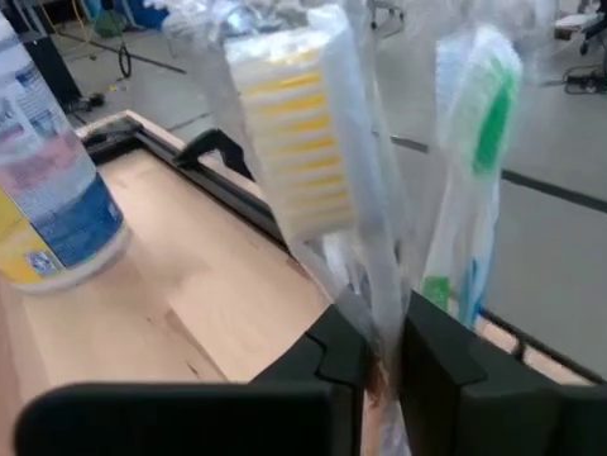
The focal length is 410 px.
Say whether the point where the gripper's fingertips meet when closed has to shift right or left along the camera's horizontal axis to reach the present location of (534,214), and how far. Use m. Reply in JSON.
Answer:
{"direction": "right", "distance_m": 0.880}

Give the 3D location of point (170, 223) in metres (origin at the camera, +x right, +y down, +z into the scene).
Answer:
(-0.128, -0.004, 0.410)

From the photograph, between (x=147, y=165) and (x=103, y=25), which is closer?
(x=147, y=165)

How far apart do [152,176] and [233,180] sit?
0.130 m

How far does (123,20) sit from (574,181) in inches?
228.52

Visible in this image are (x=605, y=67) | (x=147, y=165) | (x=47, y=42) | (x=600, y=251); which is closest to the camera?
(x=147, y=165)

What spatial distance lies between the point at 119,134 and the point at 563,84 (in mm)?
2615

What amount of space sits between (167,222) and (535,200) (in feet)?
5.238

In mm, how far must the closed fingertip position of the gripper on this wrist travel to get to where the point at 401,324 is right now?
25

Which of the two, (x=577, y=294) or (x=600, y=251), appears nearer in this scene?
(x=577, y=294)

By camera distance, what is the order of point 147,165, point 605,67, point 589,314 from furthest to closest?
point 605,67
point 589,314
point 147,165

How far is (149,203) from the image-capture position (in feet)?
1.473

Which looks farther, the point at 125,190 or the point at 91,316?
the point at 125,190

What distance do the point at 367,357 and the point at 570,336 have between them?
1310mm

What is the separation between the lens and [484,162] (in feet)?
0.311

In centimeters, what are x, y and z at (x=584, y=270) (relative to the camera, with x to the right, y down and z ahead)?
(92.9, 14.0, 127.3)

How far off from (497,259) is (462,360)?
1490 mm

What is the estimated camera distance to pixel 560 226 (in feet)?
4.766

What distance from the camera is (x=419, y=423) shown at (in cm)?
7.6

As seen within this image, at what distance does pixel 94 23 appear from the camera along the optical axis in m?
5.419

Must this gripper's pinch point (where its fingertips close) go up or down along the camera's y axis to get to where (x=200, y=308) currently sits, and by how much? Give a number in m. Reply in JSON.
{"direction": "down", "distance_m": 0.041}

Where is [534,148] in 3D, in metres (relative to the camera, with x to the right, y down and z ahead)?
(1.112, -0.382, 1.883)

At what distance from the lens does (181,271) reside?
349 mm

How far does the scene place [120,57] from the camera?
15.035 feet

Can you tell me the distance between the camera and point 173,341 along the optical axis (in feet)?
0.961

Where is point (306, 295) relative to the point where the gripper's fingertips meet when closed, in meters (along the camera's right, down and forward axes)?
(-0.017, 0.030, 0.192)

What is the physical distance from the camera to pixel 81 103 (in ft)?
11.708
